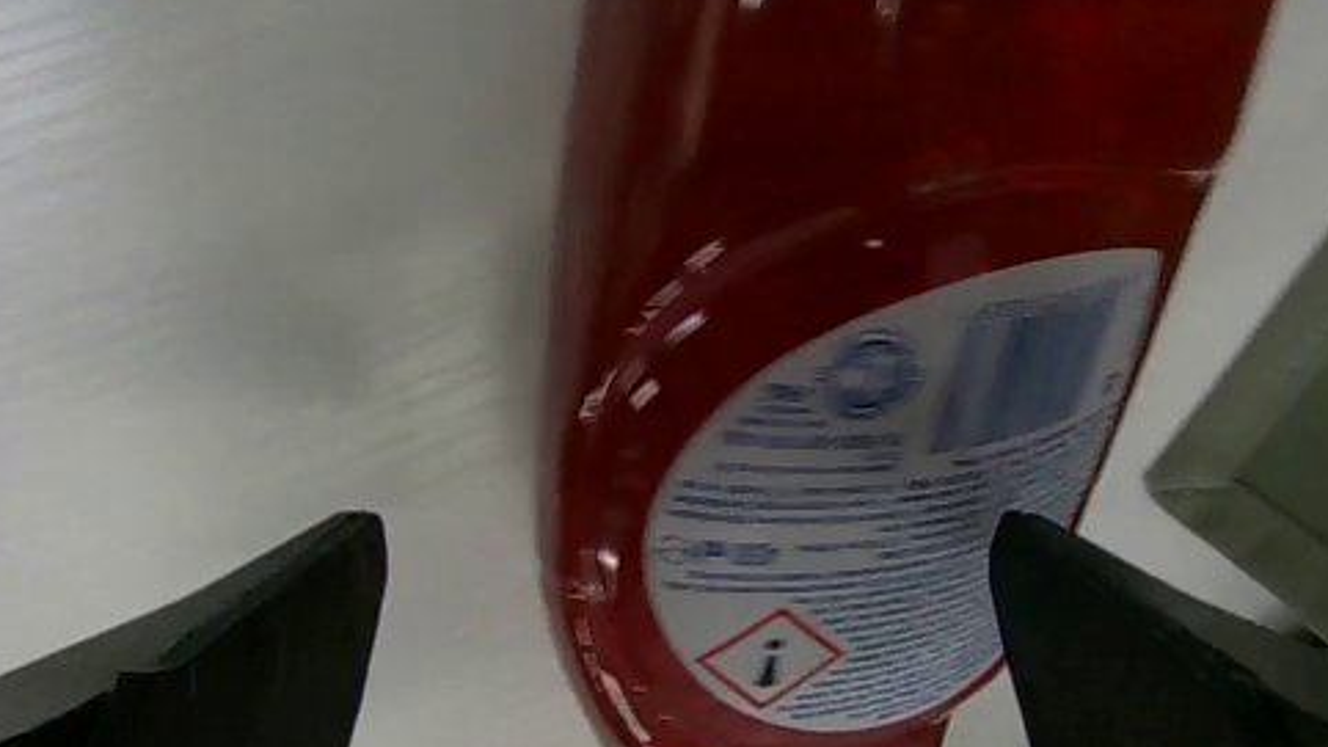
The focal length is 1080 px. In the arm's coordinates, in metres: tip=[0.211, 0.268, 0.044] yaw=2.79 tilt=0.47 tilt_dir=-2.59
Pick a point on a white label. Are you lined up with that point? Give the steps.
White label: at (822, 522)
Where the gripper would land: (681, 535)
Gap right in the picture ≈ 0.014 m
Gap up in the picture ≈ 0.007 m
Picture right, in the arm's axes = (cos(yaw), sin(yaw)) = (cos(2.79), sin(2.79)) = (-0.939, 0.344)
Picture up, in the arm's axes = (-sin(yaw), cos(yaw)) = (-0.344, -0.939)
Move = gap right × picture right + gap up × picture up = 0.014 × (-0.939, 0.344) + 0.007 × (-0.344, -0.939) = (-0.016, -0.002) m
New position = tip + move = (0.211, 0.268) + (-0.016, -0.002) = (0.195, 0.266) m
Length of the move = √((-0.016)² + (-0.002)²) = 0.016 m
Lined up (within 0.02 m)? 0.016 < 0.02, so yes
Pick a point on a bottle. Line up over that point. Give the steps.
Bottle: at (907, 100)
Where the gripper would land: (681, 535)
Gap right in the picture ≈ 0.020 m
Gap up in the picture ≈ 0.062 m
Picture right, in the arm's axes = (cos(yaw), sin(yaw)) = (cos(2.79), sin(2.79)) = (-0.939, 0.344)
Picture up, in the arm's axes = (-sin(yaw), cos(yaw)) = (-0.344, -0.939)
Move = gap right × picture right + gap up × picture up = 0.020 × (-0.939, 0.344) + 0.062 × (-0.344, -0.939) = (-0.040, -0.051) m
New position = tip + move = (0.211, 0.268) + (-0.040, -0.051) = (0.171, 0.217) m
Length of the move = √((-0.040)² + (-0.051)²) = 0.065 m
Lined up to begin with (within 0.02 m)? 0.065 ≥ 0.02, so no
